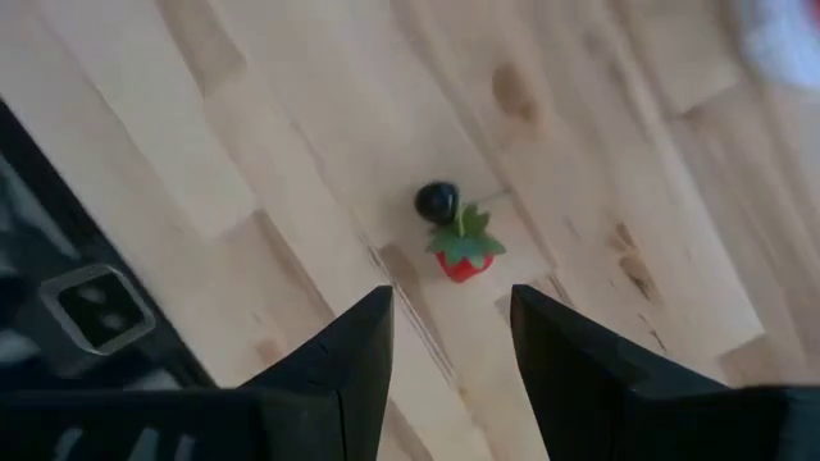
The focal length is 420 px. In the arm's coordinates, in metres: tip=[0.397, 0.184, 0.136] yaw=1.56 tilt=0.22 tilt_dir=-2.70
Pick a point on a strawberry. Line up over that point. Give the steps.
Strawberry: pixel (465, 247)
Going straight down, the gripper lands at: (457, 229)
Error right in the image ≈ 0.004 m
Error up in the image ≈ -0.009 m
Image right, in the arm's axes = (cos(yaw), sin(yaw)) = (cos(1.56), sin(1.56)) = (0.011, 1.000)
Image up, in the arm's axes = (-sin(yaw), cos(yaw)) = (-1.000, 0.011)
Move = error right · image right + error up · image up = 0.004 · (0.011, 1.000) + (-0.009) · (-1.000, 0.011) = (0.009, 0.004) m
Target = tip + move = (0.397, 0.184) + (0.009, 0.004) = (0.406, 0.188) m
Length of the move = √(0.009² + 0.004²) = 0.010 m
Already lined up (within 0.02 m)? 0.010 < 0.02, so yes
